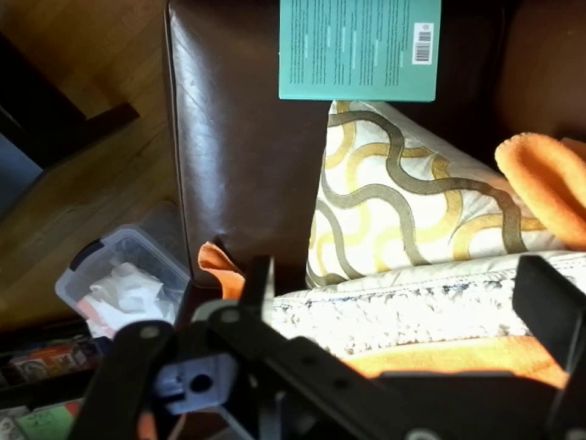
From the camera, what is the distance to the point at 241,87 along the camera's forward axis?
0.717 meters

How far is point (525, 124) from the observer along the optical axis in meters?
0.641

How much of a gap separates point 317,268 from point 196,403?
633 millimetres

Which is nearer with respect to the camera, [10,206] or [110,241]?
[10,206]

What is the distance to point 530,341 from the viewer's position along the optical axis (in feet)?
1.413

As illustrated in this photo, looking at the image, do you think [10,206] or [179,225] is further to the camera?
[179,225]

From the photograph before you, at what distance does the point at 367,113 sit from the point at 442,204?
0.617ft

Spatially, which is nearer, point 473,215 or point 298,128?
point 473,215

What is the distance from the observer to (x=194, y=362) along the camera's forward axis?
111 mm

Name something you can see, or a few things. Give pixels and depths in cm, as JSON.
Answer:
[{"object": "book", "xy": [361, 52], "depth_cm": 66.1}]

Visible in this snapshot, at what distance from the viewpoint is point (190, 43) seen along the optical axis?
705 mm

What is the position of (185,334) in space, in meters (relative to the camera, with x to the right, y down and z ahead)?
(-0.028, 0.030, 0.116)

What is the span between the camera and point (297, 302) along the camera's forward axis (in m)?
0.637

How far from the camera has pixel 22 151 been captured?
31.99 inches

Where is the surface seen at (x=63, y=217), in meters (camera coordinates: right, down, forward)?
(-0.726, -0.009, 1.445)

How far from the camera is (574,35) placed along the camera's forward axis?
57.5cm

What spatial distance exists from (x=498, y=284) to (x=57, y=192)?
53.01 inches

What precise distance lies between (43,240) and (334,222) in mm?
1193
